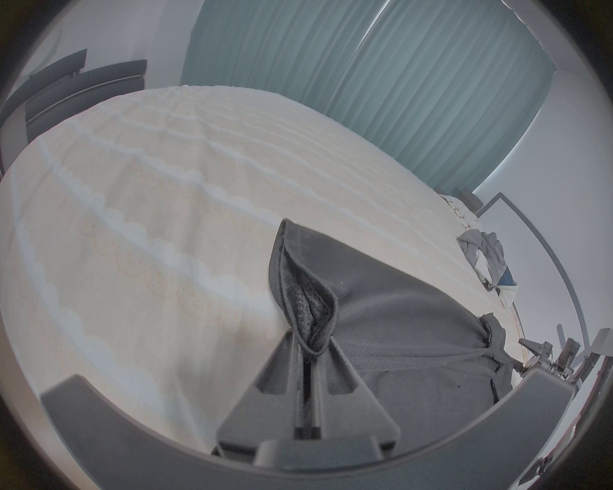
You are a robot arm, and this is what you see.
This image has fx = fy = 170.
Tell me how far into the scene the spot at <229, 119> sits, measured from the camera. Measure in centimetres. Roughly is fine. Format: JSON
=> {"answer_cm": 26}
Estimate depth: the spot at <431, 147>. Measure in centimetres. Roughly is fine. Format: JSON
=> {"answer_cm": 112}
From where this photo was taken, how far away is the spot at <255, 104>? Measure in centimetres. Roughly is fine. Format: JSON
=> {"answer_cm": 43}
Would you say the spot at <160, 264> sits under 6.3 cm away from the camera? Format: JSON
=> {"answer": false}
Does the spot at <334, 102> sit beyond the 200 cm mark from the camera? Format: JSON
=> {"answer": false}
